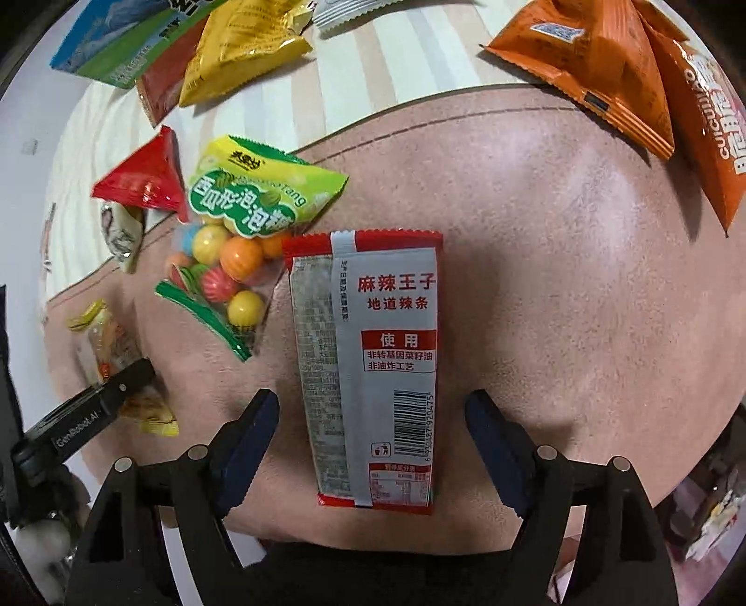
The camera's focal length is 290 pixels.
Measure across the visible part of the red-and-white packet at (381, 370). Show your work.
Actual size ≈ 5.1 cm
Edge pixels: (299, 367), (436, 372)
Size in pixels = √((436 − 299)² + (372 − 367)²) = 137 px
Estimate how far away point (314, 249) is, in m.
0.096
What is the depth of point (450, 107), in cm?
8.0
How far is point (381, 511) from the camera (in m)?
0.129
